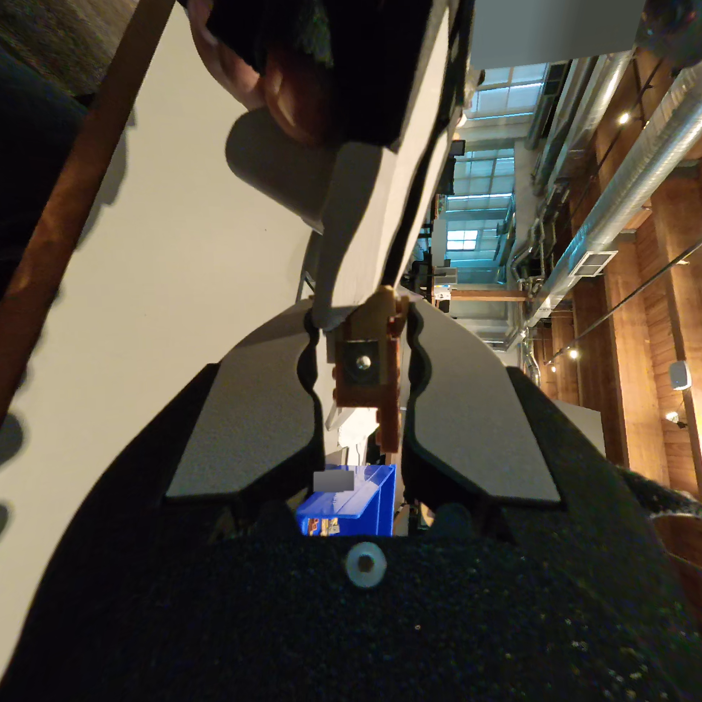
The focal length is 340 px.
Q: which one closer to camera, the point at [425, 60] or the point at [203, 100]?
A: The point at [425, 60]
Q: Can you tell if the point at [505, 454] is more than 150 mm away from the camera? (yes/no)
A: No
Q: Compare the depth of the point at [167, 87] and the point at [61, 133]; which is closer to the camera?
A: The point at [167, 87]
